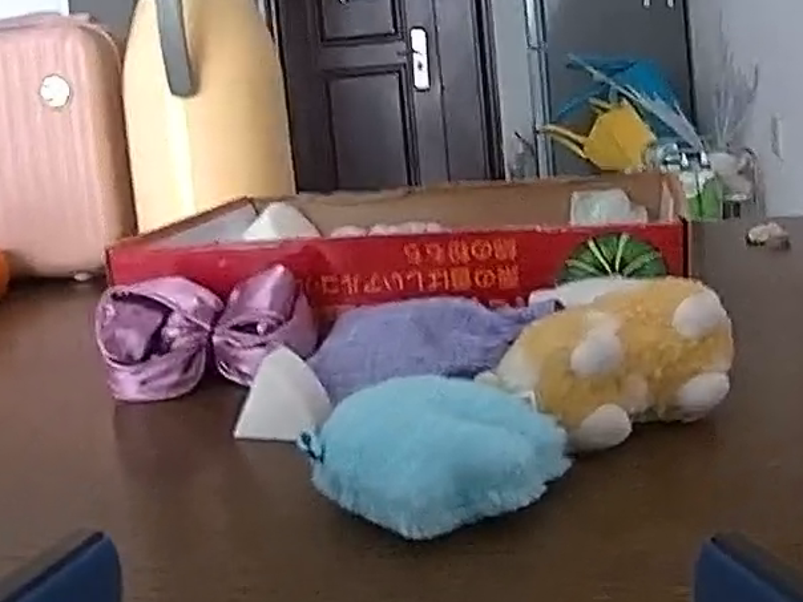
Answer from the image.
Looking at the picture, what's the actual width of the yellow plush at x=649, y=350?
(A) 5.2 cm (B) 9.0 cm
A
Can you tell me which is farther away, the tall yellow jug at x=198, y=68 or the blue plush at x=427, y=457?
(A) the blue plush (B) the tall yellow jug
B
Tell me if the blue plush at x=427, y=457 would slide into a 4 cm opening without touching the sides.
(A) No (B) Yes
A
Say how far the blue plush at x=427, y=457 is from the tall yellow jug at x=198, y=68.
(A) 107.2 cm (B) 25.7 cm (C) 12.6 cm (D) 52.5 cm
D
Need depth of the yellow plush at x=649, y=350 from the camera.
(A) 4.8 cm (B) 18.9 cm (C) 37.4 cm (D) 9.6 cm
C
